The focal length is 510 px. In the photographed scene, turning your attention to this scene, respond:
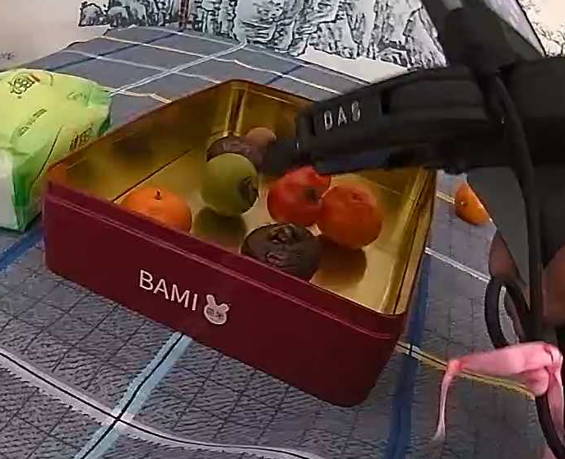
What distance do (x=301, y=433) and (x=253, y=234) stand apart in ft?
0.370

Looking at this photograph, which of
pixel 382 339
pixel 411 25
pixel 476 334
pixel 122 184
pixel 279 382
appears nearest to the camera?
pixel 382 339

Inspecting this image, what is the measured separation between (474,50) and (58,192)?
17.8 centimetres

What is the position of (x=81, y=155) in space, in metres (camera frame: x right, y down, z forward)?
(-0.100, -0.040, 0.243)

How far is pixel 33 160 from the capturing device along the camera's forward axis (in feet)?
0.790

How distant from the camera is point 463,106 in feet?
0.502

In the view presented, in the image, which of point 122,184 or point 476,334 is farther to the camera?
point 122,184

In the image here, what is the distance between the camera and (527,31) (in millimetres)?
181

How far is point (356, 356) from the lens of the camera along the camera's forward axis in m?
0.191

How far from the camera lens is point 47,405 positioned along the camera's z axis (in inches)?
6.61

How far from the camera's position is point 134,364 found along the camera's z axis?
0.196 metres

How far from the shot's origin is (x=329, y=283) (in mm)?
280

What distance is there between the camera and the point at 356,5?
0.793 meters

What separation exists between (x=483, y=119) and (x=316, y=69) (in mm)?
603

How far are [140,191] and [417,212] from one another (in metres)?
0.187

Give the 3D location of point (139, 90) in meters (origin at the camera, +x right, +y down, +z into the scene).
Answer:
(-0.137, -0.145, 0.486)

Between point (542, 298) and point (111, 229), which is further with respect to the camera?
point (111, 229)

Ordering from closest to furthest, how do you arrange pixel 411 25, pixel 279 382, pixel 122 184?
pixel 279 382 → pixel 122 184 → pixel 411 25

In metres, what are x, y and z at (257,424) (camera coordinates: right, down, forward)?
(-0.008, 0.074, 0.185)

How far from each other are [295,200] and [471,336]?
13.0 centimetres

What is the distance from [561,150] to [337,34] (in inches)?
29.41

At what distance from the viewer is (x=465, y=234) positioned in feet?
1.250

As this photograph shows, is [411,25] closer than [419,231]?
No
